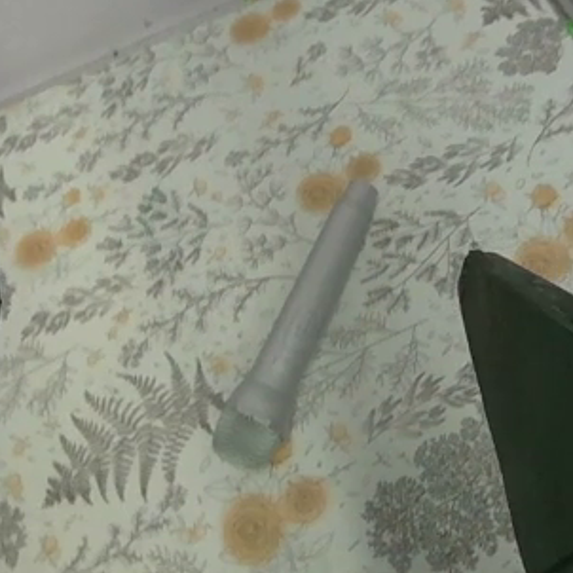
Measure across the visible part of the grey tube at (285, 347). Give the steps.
Real size ≈ 23.1 cm
Edge pixels: (239, 463), (351, 183)
Size in the image = √((351 − 239)² + (463 − 183)²) = 302 px
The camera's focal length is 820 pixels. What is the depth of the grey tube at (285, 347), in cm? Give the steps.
Depth = focal length × real size / size in the image = 820 × 23.1 / 302 = 62.7 cm
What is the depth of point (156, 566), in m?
0.571
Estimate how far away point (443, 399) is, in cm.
57.2
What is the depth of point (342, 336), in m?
0.617
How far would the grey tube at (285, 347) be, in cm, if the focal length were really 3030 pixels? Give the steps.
Depth = focal length × real size / size in the image = 3030 × 23.1 / 302 = 231.8 cm
